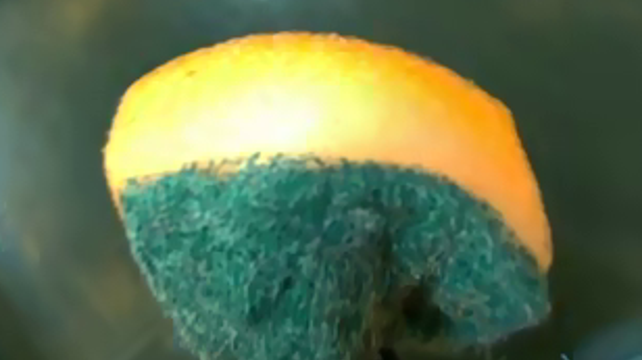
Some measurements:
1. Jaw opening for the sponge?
5.0 centimeters
